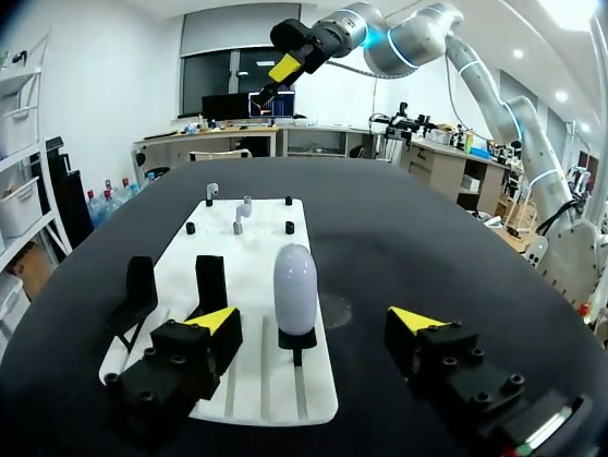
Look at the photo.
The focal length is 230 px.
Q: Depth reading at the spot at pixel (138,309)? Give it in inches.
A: It's roughly 4.9 inches from the lens.
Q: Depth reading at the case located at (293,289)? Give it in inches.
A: It's roughly 4.4 inches from the lens.
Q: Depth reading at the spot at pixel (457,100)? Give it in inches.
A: It's roughly 86.2 inches from the lens.
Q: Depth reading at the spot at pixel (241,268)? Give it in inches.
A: It's roughly 8.0 inches from the lens.
